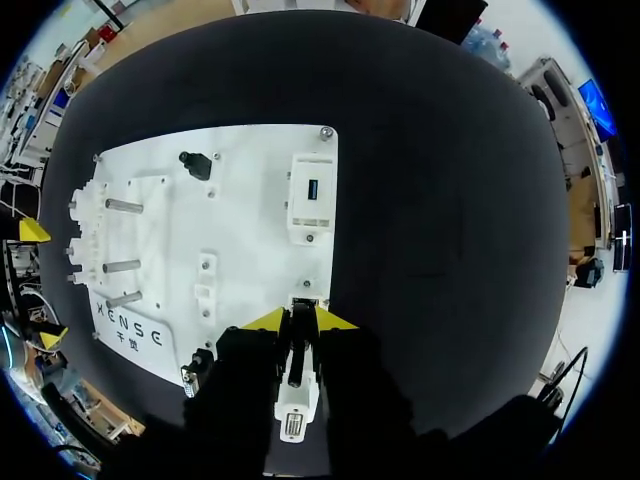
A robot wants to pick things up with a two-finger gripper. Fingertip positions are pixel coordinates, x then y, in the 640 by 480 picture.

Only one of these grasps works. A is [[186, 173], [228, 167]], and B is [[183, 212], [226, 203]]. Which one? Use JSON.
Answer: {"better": "A", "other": "misses"}

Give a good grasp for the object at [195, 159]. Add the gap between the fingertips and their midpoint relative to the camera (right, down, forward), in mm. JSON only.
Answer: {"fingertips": [[197, 194], [215, 148]], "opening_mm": 36, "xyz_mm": [-73, -46, 134]}

